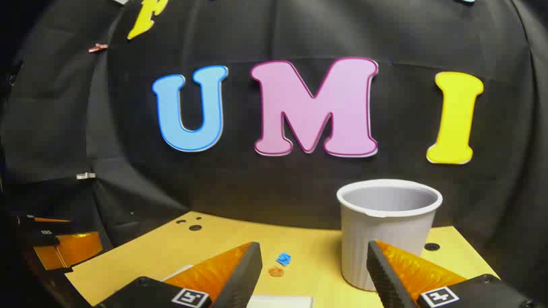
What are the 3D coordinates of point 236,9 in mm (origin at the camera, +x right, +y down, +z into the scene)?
(-164, -575, 601)

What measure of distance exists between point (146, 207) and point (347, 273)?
0.893m

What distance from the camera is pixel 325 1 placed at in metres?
0.512

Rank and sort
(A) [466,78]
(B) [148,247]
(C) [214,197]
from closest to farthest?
(A) [466,78] → (B) [148,247] → (C) [214,197]

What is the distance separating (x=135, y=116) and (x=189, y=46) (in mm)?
410

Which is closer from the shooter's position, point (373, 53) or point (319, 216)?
point (373, 53)

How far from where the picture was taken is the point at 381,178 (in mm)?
592

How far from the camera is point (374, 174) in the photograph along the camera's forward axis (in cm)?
59.6

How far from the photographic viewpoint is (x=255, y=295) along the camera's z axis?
0.409m

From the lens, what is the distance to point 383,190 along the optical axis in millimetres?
499

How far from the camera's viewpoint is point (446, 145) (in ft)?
1.648

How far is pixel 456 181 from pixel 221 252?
2.662ft

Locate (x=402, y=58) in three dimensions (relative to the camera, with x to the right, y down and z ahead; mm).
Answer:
(362, -321, 489)

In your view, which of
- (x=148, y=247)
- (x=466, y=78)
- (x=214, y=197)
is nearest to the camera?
(x=466, y=78)

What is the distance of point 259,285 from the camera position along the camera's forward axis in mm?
452

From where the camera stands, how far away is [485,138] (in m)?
0.441

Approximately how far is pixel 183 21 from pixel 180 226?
0.928m

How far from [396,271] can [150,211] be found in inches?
41.14

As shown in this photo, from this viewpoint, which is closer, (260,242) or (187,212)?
(260,242)

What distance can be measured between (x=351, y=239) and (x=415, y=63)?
1.896ft

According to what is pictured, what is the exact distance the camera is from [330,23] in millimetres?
528

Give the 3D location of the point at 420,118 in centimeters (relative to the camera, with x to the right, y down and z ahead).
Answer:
(42.2, -11.8, 51.3)
